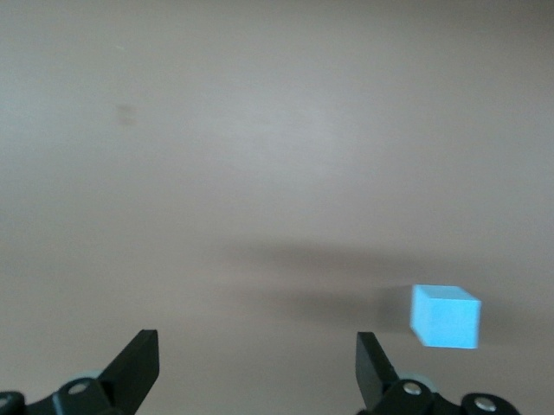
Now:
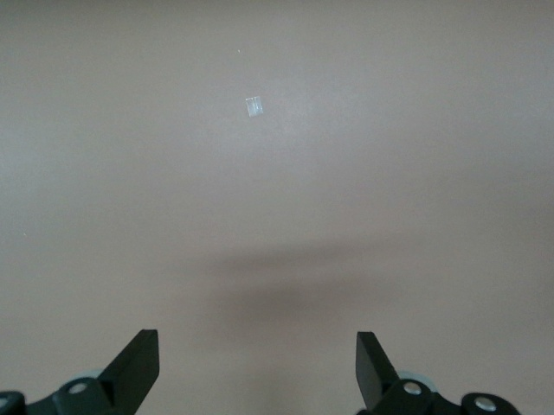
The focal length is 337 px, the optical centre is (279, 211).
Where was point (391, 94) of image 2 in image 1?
[279, 139]
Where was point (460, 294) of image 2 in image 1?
[320, 389]
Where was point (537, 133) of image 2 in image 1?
[442, 223]
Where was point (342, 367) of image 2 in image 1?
out of view
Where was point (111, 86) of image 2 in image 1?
out of view
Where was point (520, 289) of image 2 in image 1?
hidden
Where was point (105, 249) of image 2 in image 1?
out of view
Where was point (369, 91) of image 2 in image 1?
[254, 129]
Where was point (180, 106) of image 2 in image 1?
[42, 101]
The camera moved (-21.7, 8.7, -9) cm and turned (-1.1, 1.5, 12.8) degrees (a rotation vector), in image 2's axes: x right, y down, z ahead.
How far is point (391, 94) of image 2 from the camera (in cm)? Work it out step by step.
Match in image 1: (279, 139)
Lens distortion: small
Corrected for the turn = (279, 139) rotated by (1.1, -1.5, -12.8) degrees = (253, 135)
Parallax in x = 253 - 391 = -138 px
Pixels from centre = 253 - 279 = -26 px
Depth = (focal length * move right - pixels from centre * move ahead) / parallax = (337 * (-21.7) - (-26) * (-9)) / (-138) = (-7312.9 - 234) / (-138) = -7546.9 / (-138) = 54.7 cm
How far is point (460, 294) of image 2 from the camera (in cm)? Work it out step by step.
Match in image 1: (320, 389)
Lens distortion: small
Corrected for the turn = (320, 389) rotated by (1.1, -1.5, -12.8) degrees = (348, 368)
Parallax in x = 348 - 460 = -112 px
Pixels from centre = 348 - 279 = 69 px
Depth = (focal length * move right - pixels from centre * move ahead) / parallax = (337 * (-21.7) - 69 * (-9)) / (-112) = (-7312.9 - (-621)) / (-112) = -6691.9 / (-112) = 59.7 cm
